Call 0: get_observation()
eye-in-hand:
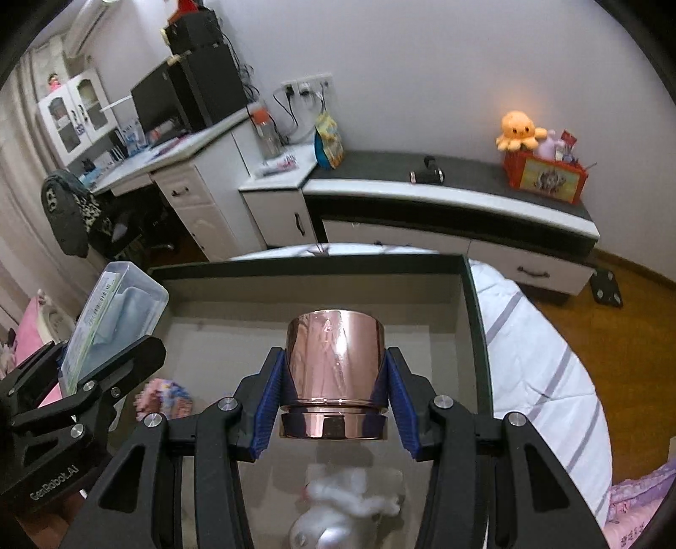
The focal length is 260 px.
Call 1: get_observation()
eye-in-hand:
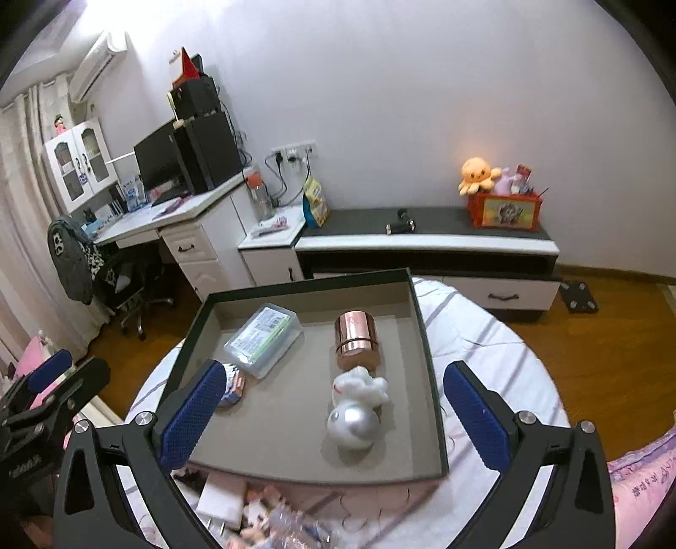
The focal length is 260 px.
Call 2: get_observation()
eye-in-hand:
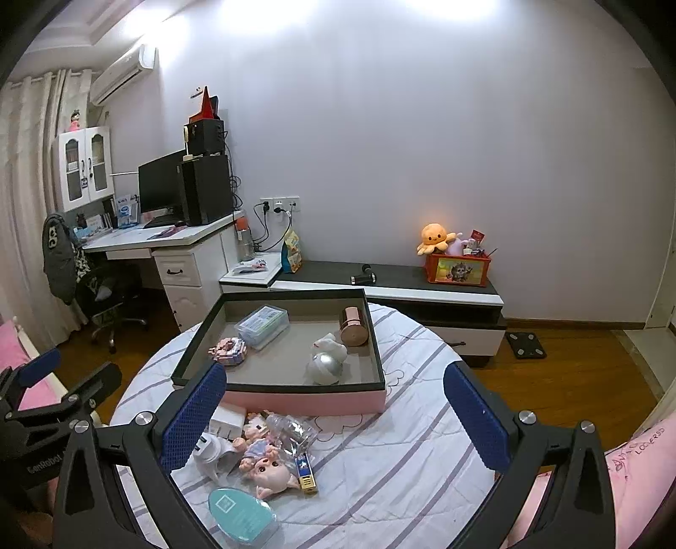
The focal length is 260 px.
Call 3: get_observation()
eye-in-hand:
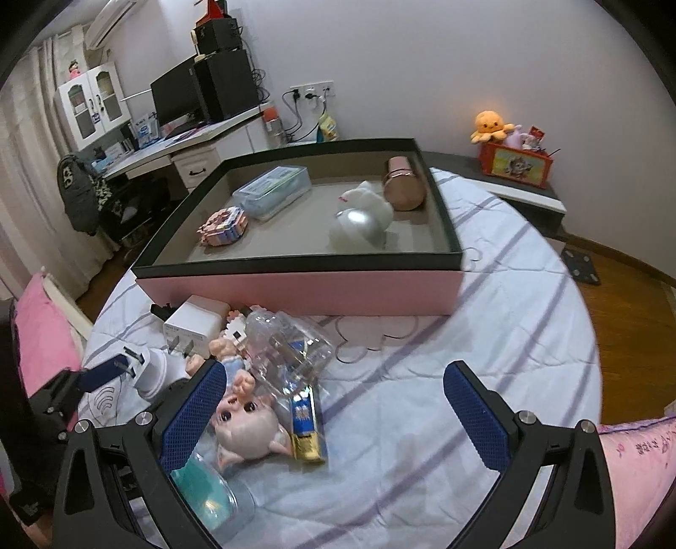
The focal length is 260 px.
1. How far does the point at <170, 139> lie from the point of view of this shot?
45.9 in
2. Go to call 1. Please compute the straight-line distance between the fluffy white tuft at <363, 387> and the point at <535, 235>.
44.6 in
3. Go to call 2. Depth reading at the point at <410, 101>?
41.4 in
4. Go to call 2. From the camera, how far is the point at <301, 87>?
43.6 in
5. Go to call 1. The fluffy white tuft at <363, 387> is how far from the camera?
8.1 in
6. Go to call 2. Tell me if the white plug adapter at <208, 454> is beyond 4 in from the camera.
Yes
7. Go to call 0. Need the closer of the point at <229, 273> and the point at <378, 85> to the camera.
The point at <229, 273>
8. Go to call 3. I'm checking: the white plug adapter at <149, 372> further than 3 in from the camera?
Yes
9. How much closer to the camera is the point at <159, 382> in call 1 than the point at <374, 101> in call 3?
28.1 in
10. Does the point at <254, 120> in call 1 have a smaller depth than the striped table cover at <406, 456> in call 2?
No
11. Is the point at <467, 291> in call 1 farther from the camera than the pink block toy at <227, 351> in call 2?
Yes
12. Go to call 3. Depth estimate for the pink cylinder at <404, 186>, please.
9.7 in
